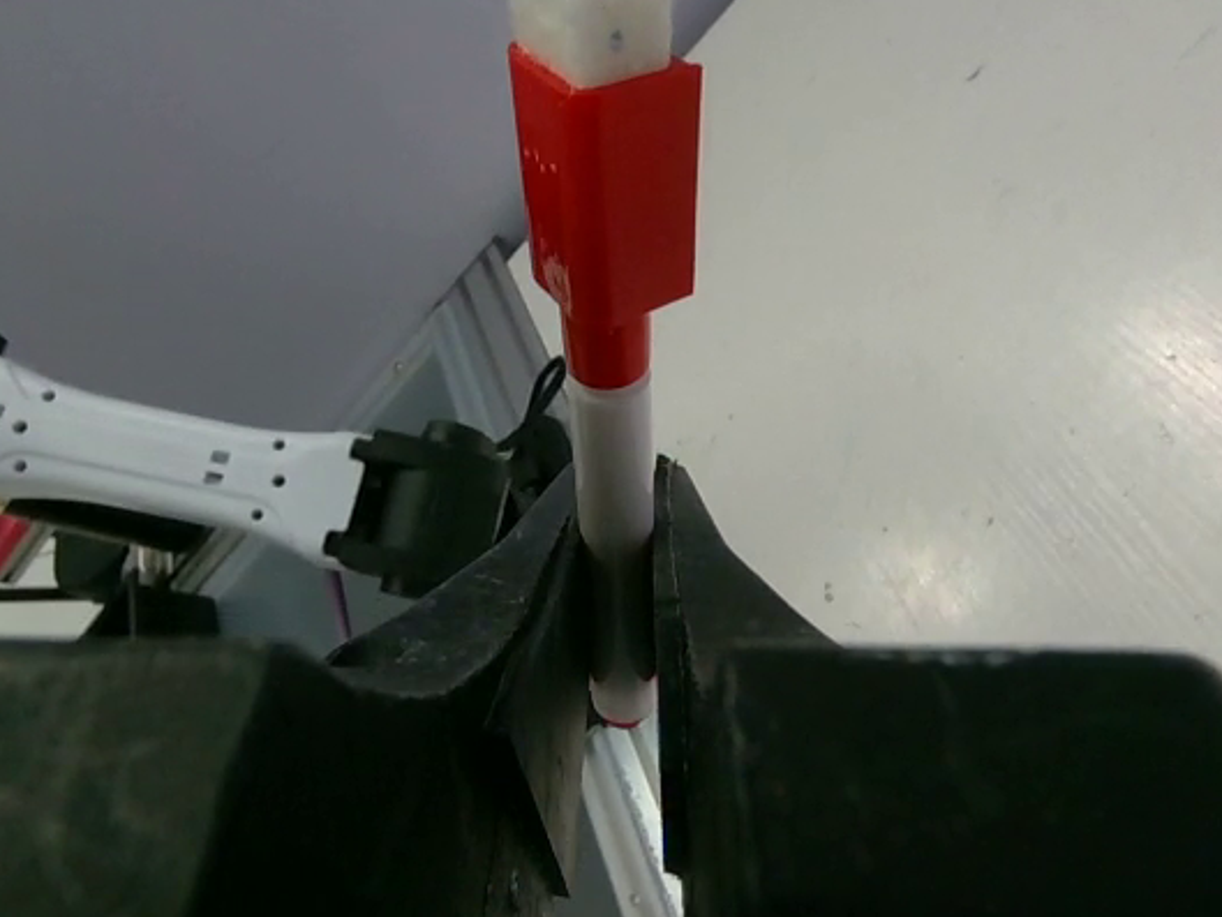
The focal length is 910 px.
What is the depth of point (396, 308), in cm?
74.6
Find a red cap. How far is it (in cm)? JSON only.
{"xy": [606, 151], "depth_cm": 7.2}
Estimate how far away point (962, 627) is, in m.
0.384
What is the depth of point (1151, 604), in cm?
34.0
